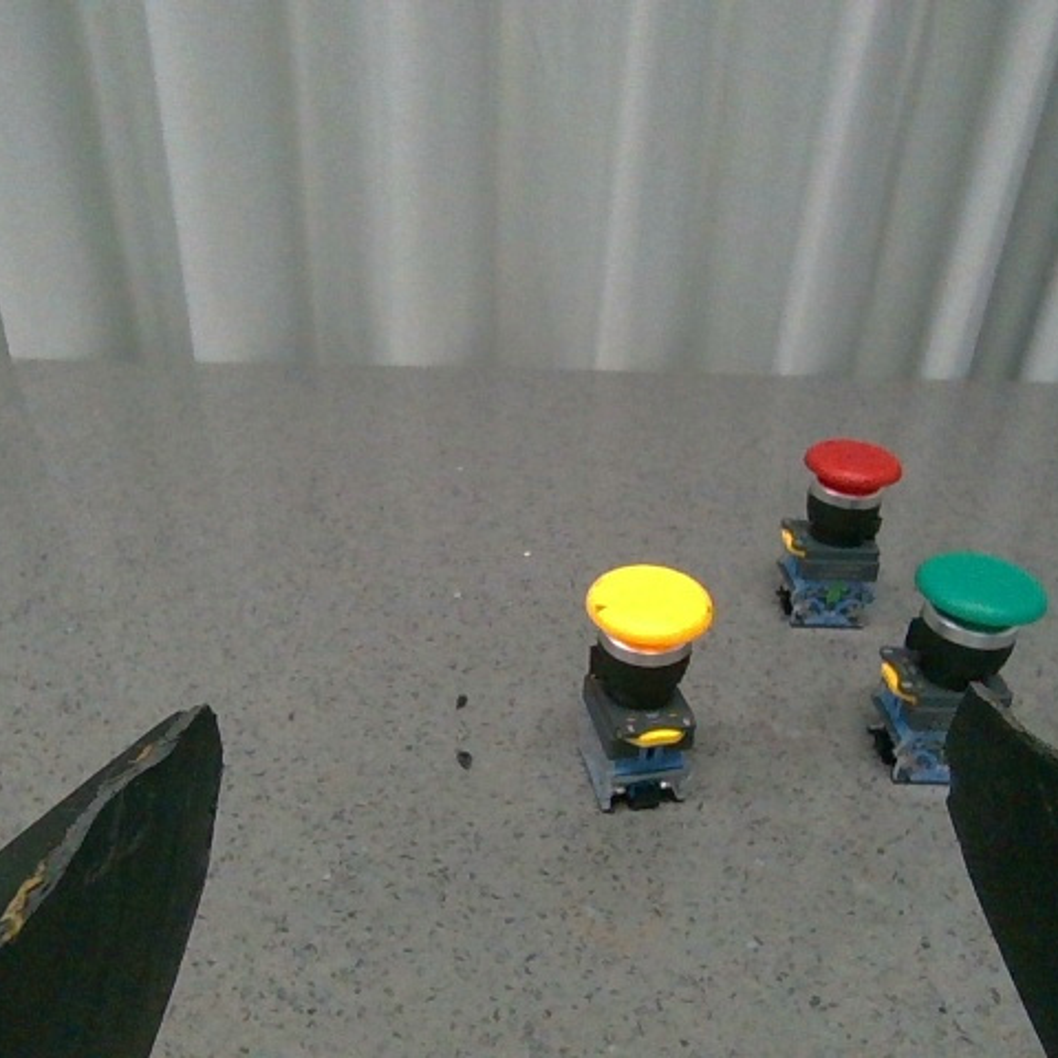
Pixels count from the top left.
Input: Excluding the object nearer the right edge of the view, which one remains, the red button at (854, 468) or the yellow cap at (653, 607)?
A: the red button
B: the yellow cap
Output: B
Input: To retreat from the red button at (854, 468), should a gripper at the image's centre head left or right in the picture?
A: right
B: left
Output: B
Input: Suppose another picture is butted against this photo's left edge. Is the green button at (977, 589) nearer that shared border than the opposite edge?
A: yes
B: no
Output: B
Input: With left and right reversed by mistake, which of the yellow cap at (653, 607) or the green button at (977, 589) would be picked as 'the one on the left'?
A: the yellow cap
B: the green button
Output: B
